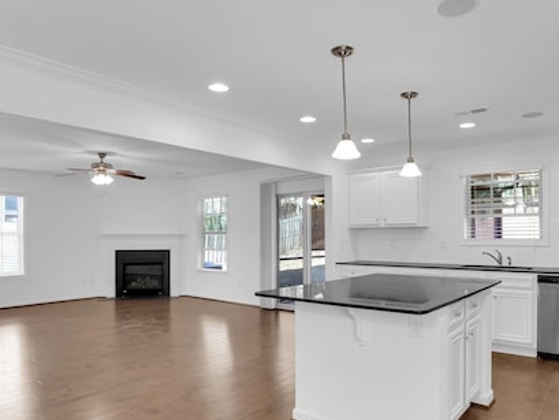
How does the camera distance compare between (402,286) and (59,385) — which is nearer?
(402,286)

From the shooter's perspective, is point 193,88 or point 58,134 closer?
point 193,88

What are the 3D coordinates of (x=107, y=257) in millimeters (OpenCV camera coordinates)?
(-3531, 1004, 9214)

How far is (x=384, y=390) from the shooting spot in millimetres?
2643

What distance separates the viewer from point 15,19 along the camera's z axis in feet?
9.07

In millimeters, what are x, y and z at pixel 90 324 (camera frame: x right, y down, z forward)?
(-2770, 1705, 6543)

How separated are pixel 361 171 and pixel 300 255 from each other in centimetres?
202

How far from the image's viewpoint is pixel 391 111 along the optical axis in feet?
15.1

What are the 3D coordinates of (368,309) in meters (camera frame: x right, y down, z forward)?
(0.55, 0.62, 2.66)

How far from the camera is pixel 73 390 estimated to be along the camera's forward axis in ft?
12.4

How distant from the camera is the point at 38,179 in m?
8.50

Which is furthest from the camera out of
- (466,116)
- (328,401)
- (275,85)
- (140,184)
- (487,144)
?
(140,184)

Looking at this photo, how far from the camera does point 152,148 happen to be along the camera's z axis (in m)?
6.01

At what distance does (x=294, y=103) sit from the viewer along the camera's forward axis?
14.2 feet

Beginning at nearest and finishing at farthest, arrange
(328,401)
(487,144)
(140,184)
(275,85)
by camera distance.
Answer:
(328,401)
(275,85)
(487,144)
(140,184)

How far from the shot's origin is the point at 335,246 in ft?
21.5

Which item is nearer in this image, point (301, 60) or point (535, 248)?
point (301, 60)

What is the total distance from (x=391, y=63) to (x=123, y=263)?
761 centimetres

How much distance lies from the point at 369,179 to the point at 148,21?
431 centimetres

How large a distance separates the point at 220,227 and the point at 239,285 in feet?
4.25

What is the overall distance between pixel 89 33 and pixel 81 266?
701 cm

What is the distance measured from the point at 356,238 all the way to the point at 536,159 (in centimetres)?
275

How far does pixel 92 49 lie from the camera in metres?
3.16
